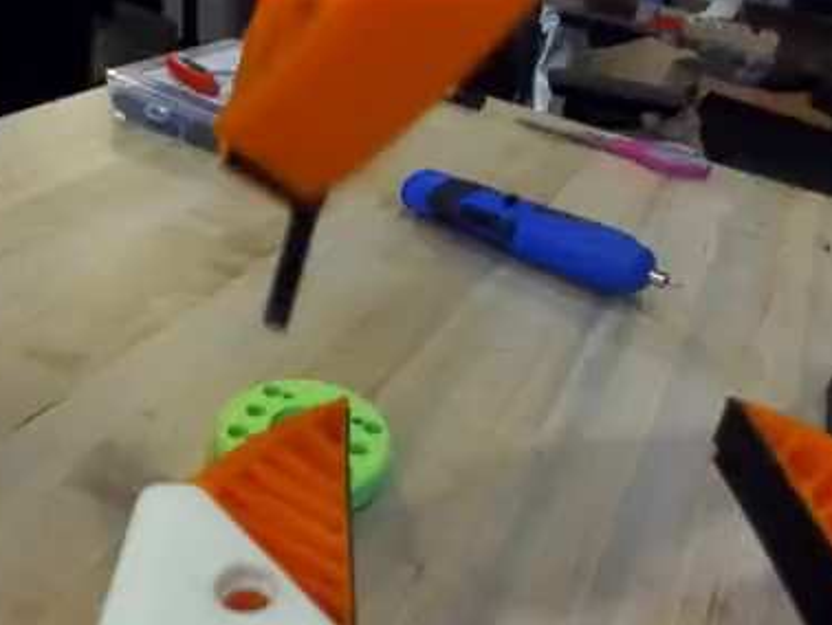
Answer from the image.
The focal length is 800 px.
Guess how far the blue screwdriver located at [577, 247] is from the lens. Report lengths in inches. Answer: 22.8
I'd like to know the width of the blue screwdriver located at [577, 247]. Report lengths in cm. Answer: 4.2
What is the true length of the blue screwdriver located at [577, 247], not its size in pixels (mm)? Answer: 219
